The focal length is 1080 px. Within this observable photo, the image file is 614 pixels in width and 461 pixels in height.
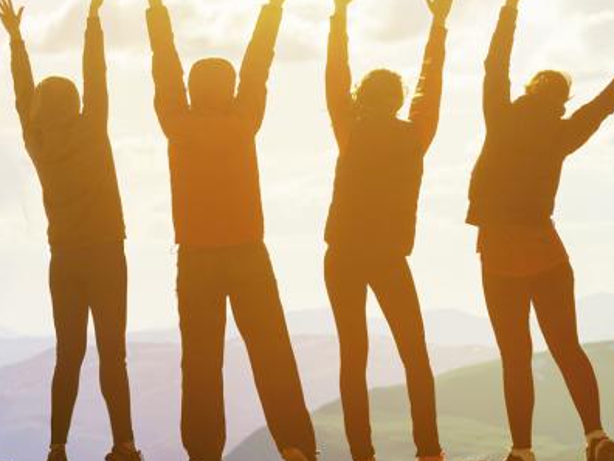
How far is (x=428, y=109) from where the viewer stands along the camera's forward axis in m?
9.45

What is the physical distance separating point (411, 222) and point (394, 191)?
315 mm

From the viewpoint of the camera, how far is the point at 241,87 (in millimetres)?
9111

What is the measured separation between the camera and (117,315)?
31.0ft

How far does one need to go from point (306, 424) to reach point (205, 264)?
1.60 metres

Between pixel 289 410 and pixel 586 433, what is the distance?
264 cm

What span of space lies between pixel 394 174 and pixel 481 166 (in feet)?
3.23

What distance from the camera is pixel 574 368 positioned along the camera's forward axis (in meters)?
9.46

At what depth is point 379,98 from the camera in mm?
9216

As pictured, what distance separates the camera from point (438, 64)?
9.57 m

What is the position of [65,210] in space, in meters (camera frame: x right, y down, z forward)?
(-2.16, -0.18, 9.65)

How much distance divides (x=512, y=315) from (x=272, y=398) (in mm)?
2241

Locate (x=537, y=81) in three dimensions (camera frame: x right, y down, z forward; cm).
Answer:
(207, -134, 977)

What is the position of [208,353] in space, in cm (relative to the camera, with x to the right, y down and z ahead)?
(-83, 103, 907)

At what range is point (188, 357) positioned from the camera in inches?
359

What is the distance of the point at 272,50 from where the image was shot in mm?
9212

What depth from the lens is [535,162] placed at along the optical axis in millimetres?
9518

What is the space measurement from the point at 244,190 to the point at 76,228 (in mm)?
1678
